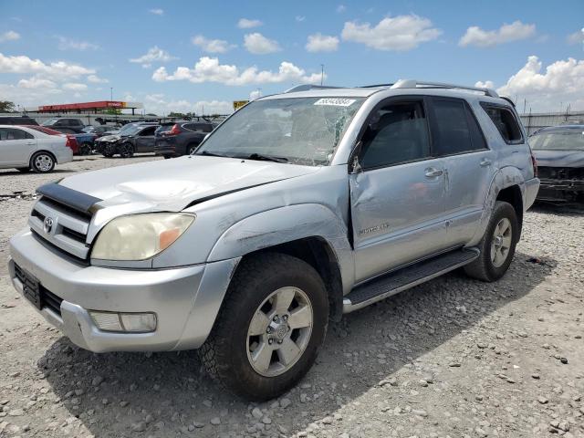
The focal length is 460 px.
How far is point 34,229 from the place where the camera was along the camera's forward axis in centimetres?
282

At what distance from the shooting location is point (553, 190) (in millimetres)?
8188

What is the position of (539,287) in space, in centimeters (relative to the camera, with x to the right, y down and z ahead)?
(247, 69, 455)

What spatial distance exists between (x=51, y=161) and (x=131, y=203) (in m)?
13.3

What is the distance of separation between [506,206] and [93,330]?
3876 mm

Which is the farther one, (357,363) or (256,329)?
(357,363)

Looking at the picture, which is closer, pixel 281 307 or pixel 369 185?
pixel 281 307

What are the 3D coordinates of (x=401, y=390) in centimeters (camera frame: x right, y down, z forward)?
(67, 104, 279)

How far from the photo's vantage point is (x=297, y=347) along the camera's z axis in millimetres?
2678

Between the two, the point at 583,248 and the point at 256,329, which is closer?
the point at 256,329

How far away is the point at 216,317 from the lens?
2332mm

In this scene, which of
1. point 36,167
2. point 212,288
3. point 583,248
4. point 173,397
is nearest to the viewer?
point 212,288

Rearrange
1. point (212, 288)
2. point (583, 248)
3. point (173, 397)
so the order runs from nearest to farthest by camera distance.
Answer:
1. point (212, 288)
2. point (173, 397)
3. point (583, 248)

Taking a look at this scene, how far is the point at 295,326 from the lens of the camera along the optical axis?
2.63 m

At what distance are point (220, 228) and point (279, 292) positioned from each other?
20.3 inches

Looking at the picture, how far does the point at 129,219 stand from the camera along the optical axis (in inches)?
89.4

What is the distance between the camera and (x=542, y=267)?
16.9 ft

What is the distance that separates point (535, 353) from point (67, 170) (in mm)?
15077

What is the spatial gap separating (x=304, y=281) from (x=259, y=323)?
344 mm

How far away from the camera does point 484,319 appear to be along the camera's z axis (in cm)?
378

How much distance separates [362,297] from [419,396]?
0.68 m

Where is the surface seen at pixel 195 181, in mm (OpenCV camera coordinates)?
(-558, -220, 2648)

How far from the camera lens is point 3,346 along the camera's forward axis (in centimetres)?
320
